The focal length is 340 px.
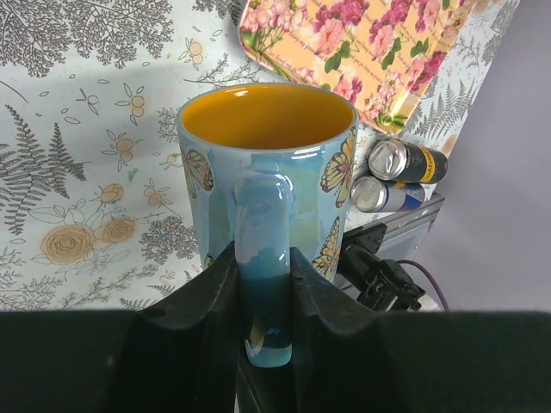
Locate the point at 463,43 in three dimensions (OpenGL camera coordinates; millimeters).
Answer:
(274, 234, -469)

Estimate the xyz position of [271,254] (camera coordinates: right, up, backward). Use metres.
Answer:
(0.001, -0.015, -0.111)

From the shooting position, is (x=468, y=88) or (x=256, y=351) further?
(x=468, y=88)

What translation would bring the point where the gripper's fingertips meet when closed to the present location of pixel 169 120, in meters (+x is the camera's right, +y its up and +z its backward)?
(-0.081, 0.092, -0.130)

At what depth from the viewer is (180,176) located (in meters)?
0.32

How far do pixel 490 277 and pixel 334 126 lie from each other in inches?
26.76

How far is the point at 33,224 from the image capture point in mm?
259

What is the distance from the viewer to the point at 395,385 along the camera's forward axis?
0.112ft

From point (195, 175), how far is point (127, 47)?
15.0 centimetres

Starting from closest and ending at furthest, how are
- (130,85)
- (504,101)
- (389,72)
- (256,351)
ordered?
(256,351), (130,85), (389,72), (504,101)

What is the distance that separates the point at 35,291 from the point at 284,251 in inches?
10.93

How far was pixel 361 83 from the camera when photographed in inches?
15.16

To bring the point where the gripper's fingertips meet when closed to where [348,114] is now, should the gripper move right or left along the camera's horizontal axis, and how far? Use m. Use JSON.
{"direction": "right", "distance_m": 0.040}

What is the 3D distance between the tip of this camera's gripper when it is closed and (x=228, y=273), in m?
0.05

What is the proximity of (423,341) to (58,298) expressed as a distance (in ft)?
1.15

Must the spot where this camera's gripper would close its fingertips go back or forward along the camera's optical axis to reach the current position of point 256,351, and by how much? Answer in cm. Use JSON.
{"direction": "back", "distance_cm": 2.8}

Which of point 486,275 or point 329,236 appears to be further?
point 486,275

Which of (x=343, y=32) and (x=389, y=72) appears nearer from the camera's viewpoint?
(x=343, y=32)

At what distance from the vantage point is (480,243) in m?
0.68

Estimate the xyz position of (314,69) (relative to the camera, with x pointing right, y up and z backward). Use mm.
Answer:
(46, 140, -335)

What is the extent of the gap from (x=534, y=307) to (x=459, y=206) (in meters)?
0.23

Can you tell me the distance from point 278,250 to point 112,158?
8.25 inches

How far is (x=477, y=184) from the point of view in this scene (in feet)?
2.14

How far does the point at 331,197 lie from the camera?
6.03 inches

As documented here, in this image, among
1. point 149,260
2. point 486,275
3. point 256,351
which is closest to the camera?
point 256,351

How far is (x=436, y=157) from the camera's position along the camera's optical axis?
49.7cm

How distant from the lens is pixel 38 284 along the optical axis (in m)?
0.29
